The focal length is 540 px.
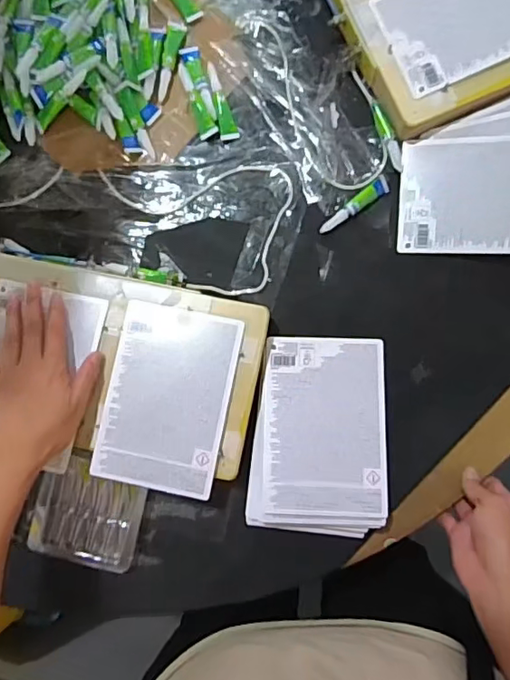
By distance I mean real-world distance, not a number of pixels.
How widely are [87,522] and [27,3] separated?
1.801 feet

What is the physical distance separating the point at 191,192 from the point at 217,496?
0.315m

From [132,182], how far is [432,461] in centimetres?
42.0

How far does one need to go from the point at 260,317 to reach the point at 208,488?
16.5cm

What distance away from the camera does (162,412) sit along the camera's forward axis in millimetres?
511

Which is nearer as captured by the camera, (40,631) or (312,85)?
(312,85)

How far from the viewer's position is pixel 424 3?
544 mm

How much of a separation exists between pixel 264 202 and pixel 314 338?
0.152 m

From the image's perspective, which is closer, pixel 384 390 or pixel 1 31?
pixel 384 390

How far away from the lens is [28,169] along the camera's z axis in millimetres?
584

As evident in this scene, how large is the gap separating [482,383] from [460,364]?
2.8 cm

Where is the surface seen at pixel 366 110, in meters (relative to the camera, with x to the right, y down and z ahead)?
(0.116, -0.240, 0.574)

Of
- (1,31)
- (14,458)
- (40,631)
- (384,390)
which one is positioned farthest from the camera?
(40,631)

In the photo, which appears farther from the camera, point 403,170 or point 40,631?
point 40,631

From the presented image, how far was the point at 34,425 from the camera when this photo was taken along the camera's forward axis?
0.458 metres

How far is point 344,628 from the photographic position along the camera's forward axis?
1.514 ft

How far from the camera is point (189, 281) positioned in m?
0.564

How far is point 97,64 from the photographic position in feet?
1.845

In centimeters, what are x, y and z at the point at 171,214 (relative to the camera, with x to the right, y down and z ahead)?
(-8.8, -13.3, 57.6)

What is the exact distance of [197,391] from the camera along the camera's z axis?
51.1 centimetres

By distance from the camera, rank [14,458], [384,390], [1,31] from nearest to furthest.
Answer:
[14,458], [384,390], [1,31]

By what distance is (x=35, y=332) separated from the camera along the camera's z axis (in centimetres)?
50.8

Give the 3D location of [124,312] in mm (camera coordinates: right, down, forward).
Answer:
(-126, -26, 522)
